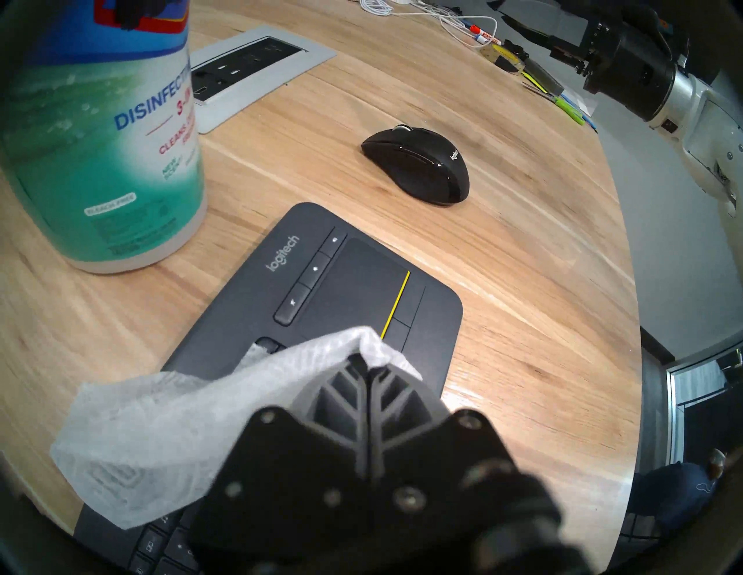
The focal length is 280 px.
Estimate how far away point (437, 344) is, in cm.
18.0
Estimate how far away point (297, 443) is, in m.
0.07
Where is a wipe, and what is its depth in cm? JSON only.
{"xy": [143, 446], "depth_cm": 10.4}
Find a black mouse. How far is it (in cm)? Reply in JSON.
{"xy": [419, 158], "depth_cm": 22.9}
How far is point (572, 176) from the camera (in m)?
0.40
